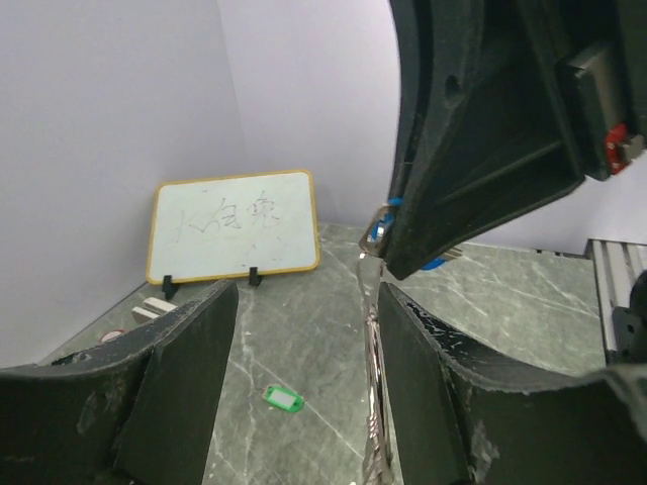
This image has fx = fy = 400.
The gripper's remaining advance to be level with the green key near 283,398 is 0.08 m.
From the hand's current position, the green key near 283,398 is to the left.
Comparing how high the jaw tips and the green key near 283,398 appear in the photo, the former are higher.
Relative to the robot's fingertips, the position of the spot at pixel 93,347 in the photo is lower.
